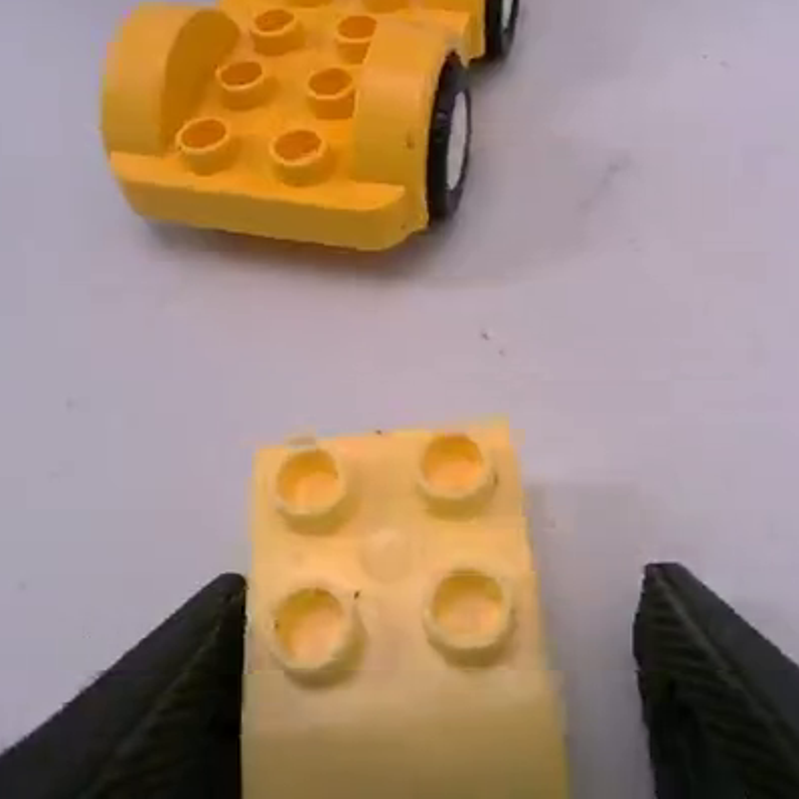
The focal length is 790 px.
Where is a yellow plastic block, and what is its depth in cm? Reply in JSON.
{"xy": [397, 679], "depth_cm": 7.9}
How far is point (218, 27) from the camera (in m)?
0.14
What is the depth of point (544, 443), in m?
0.12
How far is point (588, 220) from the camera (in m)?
0.14
